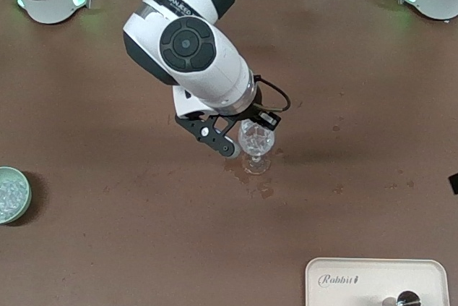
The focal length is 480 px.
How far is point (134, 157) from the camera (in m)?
1.158
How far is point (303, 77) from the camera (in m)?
1.223
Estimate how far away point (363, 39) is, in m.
1.260
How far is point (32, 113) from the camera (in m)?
1.208
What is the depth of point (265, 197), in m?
1.115
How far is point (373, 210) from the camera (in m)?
1.097
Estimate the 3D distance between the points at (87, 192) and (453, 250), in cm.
85.0
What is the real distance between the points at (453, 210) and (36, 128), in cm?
102.0
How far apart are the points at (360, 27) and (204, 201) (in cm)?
62.9
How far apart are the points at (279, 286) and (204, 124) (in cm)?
46.3
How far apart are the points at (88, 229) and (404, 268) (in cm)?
71.5
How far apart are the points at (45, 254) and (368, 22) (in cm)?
99.9
